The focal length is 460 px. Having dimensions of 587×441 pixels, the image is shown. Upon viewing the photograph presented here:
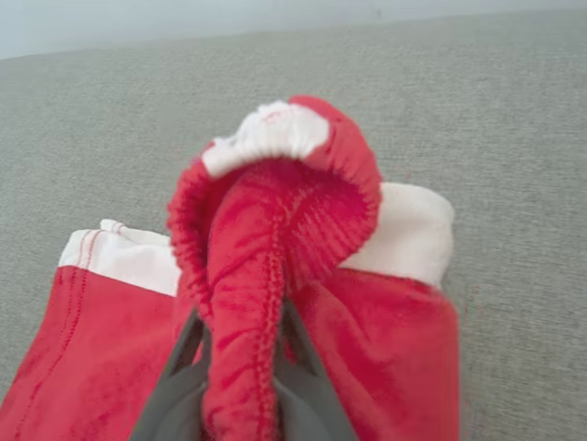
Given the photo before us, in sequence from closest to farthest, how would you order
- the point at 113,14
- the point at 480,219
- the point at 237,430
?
the point at 237,430, the point at 480,219, the point at 113,14

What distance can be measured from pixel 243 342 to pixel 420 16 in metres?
0.482

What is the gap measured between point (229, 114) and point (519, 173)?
18.0 centimetres

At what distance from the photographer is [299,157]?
0.324 feet

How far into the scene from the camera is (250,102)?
1.026 feet

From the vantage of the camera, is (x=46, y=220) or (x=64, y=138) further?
(x=64, y=138)

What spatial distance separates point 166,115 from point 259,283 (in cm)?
27.2

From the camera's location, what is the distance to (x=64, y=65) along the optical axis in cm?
46.1

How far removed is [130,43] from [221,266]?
618mm

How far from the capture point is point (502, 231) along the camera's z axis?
0.201m

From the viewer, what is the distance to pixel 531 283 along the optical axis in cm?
18.3

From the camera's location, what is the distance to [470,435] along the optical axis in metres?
0.156

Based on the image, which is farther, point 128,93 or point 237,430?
point 128,93

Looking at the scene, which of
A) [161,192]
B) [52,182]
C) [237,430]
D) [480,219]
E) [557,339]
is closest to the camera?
[237,430]

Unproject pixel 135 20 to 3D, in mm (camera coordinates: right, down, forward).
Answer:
(-201, -250, 597)

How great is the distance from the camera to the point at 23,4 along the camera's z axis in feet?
2.061

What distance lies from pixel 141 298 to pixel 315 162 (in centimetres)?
15.9

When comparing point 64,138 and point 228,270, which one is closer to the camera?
point 228,270

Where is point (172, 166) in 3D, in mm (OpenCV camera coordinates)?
(-78, -34, 293)

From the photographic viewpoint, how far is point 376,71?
29.8cm

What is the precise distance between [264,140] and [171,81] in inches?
11.66

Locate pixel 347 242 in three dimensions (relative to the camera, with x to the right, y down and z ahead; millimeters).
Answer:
(13, 5, 108)

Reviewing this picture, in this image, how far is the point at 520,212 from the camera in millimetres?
205
